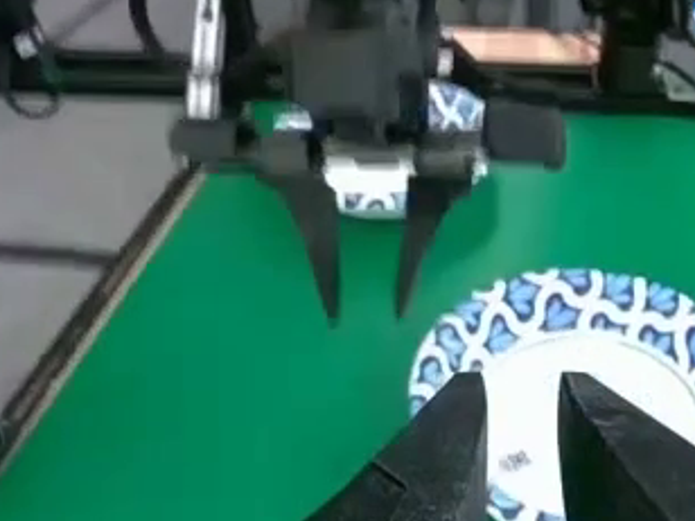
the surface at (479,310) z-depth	420 mm
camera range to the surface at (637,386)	401 mm
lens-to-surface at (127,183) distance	2370 mm
